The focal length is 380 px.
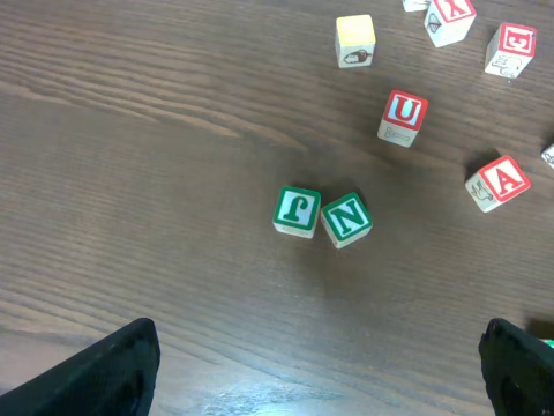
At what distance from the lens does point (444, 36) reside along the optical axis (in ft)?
1.054

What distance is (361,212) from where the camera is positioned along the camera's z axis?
0.269 m

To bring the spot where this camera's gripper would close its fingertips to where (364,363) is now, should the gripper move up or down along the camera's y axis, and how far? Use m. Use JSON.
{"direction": "down", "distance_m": 0.080}

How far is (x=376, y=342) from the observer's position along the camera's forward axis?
27.2 centimetres

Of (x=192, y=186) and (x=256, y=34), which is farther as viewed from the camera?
(x=256, y=34)

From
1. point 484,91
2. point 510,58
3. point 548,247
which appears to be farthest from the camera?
point 484,91

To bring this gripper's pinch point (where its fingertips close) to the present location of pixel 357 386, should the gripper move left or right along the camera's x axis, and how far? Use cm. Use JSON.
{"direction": "right", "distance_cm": 4.9}

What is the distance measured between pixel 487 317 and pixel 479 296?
1.6cm

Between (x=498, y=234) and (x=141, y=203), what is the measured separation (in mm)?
291

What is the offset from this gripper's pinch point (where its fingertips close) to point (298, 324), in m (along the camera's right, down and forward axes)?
(0.008, 0.053, 0.187)

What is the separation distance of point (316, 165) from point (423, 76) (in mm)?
129

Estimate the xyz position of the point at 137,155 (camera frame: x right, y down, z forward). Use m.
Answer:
(-0.118, -0.045, 0.335)

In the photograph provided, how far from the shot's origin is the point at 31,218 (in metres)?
0.330

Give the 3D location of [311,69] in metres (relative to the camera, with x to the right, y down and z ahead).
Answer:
(0.032, -0.126, 0.340)

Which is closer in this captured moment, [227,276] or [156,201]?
[227,276]

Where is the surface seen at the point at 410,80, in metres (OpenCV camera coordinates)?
(0.121, -0.115, 0.327)

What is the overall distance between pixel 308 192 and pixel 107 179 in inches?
6.87

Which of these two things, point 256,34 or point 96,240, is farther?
point 256,34

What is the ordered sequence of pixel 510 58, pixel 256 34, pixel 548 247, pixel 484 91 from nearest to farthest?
pixel 548 247, pixel 510 58, pixel 484 91, pixel 256 34

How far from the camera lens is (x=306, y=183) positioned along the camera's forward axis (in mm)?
312

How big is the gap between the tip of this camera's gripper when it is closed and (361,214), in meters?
0.184

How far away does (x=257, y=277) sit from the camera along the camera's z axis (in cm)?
29.5

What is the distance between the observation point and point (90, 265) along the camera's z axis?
313 millimetres

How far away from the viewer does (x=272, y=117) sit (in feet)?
1.087

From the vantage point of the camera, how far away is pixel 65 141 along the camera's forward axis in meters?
0.347

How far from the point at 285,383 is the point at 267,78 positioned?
0.255m

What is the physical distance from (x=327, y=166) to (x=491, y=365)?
0.242m
